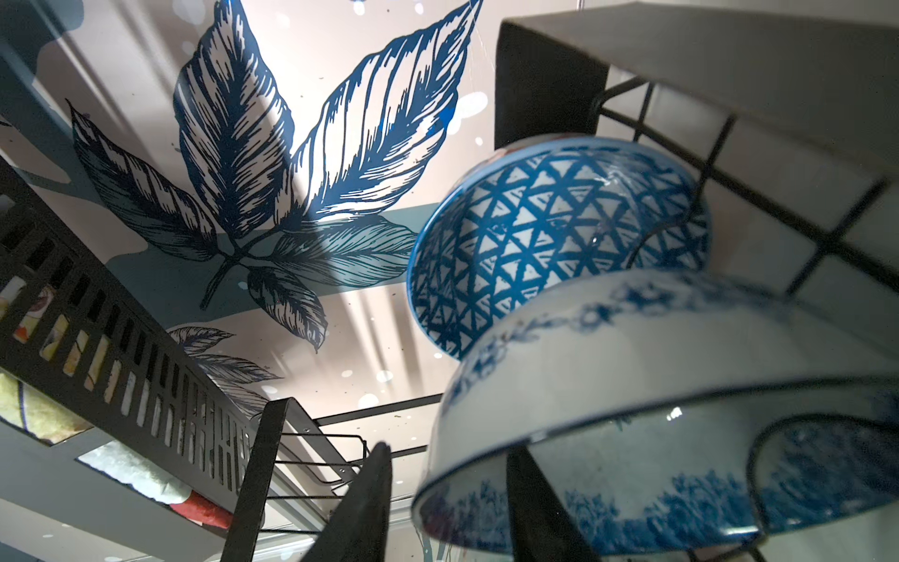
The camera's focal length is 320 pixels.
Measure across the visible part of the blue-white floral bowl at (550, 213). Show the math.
Real size ≈ 9.7 cm
Edge pixels: (408, 294), (660, 153)
Apparent size = √((660 − 408)² + (294 − 153)²) = 289 px
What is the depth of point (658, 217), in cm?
12.6
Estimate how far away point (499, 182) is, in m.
0.146
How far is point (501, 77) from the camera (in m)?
0.134
